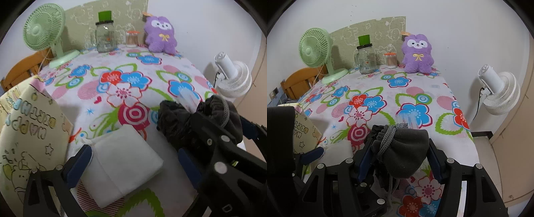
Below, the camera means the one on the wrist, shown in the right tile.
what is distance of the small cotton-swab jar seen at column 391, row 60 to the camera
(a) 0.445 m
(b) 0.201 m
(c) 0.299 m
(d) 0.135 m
(a)
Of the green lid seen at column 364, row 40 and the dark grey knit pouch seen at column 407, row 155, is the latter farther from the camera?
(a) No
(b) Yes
(a)
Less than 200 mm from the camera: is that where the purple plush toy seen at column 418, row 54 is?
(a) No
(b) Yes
(a)
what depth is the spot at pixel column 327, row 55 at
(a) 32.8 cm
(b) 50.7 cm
(a)
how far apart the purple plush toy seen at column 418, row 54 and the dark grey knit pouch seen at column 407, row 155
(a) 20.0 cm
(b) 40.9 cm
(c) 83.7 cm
(b)
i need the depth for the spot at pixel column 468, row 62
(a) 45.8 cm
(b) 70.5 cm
(a)
